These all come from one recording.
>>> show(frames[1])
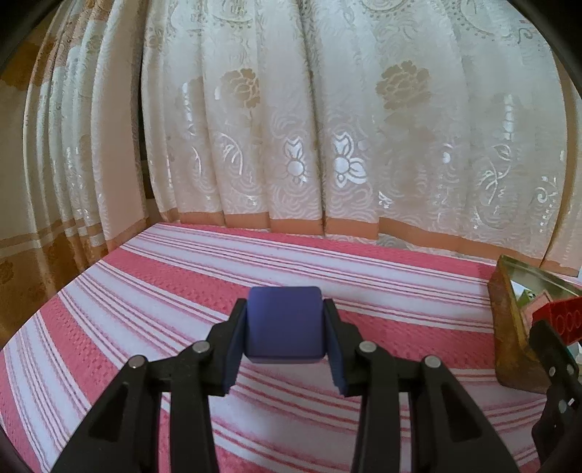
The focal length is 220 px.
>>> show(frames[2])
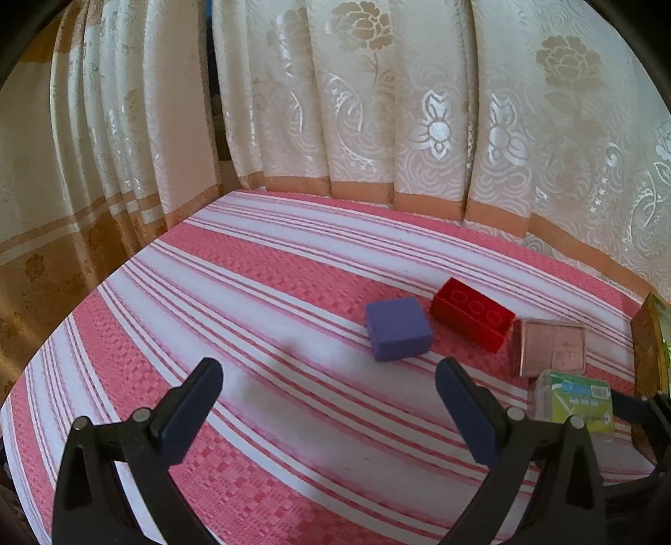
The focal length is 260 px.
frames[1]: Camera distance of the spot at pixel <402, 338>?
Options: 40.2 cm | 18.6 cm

18.6 cm

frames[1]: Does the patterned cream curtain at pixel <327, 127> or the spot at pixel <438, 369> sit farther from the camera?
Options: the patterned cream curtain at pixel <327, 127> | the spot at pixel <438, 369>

the patterned cream curtain at pixel <327, 127>

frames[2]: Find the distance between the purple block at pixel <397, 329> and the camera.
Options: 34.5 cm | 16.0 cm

16.0 cm

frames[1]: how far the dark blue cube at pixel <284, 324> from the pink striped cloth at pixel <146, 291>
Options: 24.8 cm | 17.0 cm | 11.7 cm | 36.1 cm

24.8 cm

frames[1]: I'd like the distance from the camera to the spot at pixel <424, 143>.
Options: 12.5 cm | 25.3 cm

25.3 cm

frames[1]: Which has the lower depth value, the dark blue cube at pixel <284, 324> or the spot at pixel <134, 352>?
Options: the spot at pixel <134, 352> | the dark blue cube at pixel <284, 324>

the dark blue cube at pixel <284, 324>

